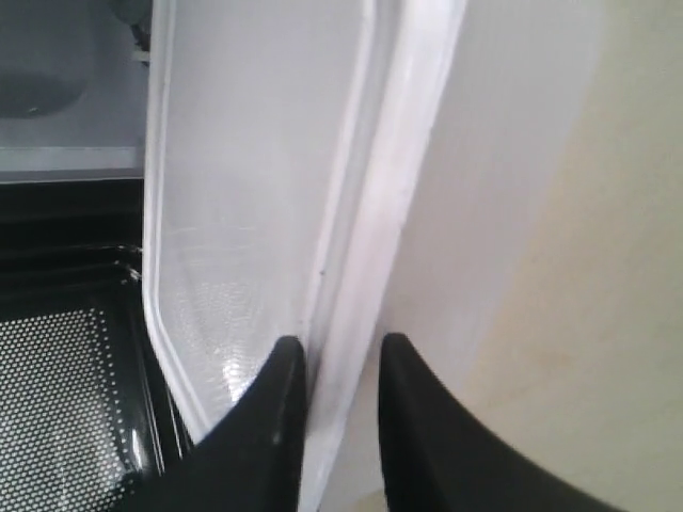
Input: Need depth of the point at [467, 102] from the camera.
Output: 0.155 metres
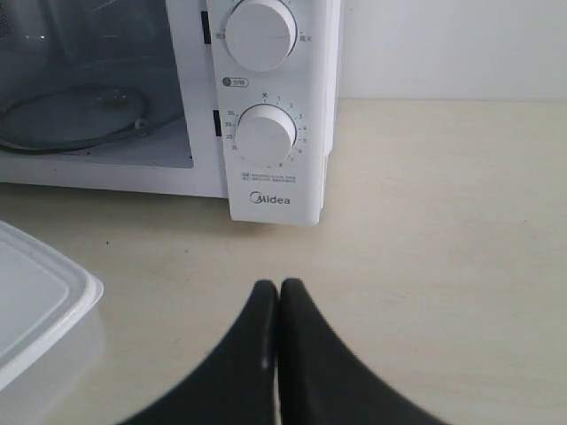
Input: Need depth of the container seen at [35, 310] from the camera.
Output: 0.276 metres
